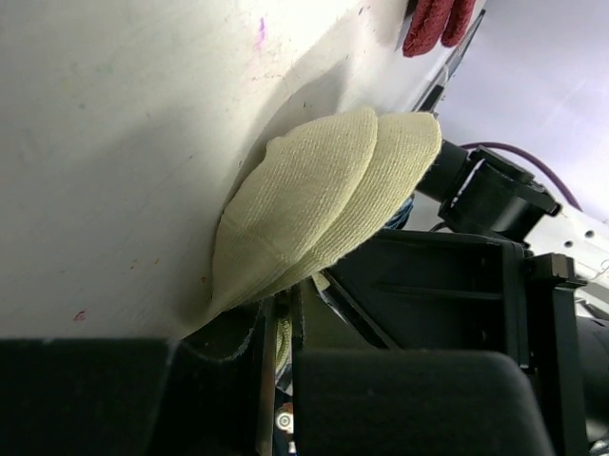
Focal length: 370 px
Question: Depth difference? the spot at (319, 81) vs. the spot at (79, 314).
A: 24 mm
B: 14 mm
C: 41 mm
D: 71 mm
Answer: C

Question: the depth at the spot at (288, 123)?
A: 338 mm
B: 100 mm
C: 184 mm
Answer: B

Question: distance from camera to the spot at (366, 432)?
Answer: 29 mm

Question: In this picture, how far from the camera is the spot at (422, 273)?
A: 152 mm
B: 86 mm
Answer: A

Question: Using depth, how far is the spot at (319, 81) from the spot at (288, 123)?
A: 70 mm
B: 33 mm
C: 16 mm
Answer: C

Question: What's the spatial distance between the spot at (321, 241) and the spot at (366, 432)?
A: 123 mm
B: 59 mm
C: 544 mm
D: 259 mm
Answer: B

